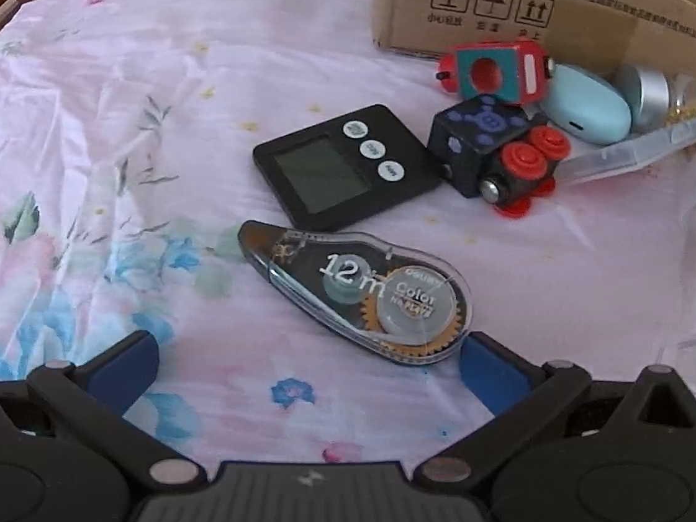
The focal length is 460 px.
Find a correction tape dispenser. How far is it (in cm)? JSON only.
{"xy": [366, 298], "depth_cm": 14.6}
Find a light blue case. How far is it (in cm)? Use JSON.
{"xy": [585, 107], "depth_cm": 20.2}
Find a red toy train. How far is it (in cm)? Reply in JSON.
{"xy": [495, 70], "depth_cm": 19.1}
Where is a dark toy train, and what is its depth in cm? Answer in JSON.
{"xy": [490, 151], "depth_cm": 16.9}
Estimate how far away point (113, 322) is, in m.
0.152
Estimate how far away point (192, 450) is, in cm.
12.7
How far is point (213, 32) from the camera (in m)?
0.257
